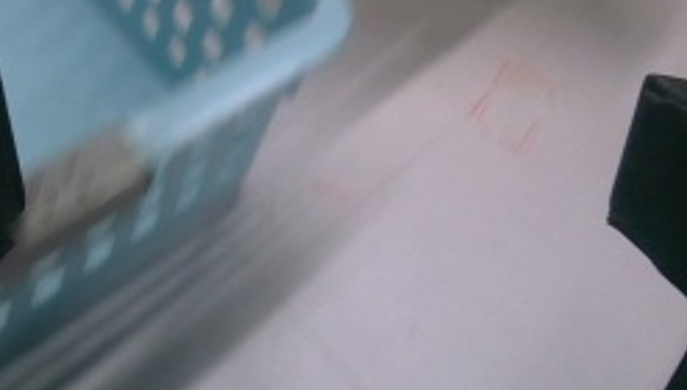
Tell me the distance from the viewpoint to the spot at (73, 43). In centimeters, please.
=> ~20.6 cm
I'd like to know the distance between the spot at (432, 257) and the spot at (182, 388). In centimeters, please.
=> ~9.3 cm
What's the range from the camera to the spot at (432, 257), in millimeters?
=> ~212 mm
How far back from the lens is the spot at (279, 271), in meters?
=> ~0.192 m
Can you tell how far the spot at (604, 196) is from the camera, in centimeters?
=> ~24.9 cm
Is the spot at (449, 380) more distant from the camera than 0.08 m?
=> Yes
